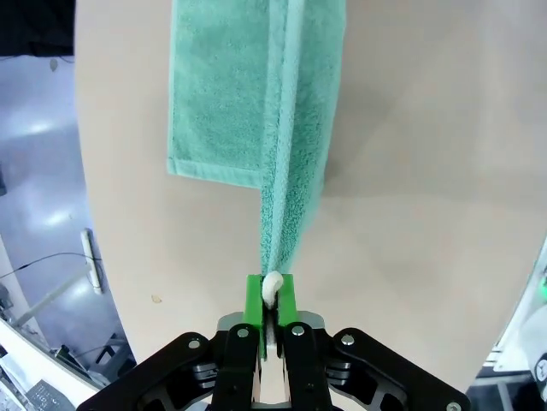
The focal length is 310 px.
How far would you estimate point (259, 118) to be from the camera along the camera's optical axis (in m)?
0.28

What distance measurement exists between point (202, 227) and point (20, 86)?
2099mm

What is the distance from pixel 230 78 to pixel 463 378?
19.25 inches

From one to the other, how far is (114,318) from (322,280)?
2.11m

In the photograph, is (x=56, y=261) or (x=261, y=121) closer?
(x=261, y=121)

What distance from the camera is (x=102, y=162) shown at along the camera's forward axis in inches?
14.59

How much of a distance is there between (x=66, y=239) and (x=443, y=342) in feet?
7.14

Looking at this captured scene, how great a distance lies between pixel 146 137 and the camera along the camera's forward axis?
0.34 metres

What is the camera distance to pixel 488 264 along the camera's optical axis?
276 millimetres

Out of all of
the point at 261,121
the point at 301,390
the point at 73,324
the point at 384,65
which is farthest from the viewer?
the point at 73,324

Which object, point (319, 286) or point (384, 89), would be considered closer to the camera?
point (384, 89)

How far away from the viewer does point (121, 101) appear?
328 millimetres

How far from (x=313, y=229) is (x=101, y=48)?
1.113ft

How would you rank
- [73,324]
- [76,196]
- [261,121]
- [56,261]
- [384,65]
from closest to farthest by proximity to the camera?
[384,65] < [261,121] < [76,196] < [56,261] < [73,324]

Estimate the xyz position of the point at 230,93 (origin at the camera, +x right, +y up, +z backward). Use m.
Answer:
(-0.039, 0.115, -0.284)

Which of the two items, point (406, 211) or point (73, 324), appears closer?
point (406, 211)

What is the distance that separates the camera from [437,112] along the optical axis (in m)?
0.24

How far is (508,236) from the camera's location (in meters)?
0.26

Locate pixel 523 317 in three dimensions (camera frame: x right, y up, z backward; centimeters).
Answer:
(46.5, -19.1, -41.0)

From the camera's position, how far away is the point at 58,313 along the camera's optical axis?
2.27 metres

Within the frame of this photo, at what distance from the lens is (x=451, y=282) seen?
29.7cm

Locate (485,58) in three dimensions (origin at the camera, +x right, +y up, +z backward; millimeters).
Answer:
(195, 140, -208)

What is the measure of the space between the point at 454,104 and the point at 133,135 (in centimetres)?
34.7
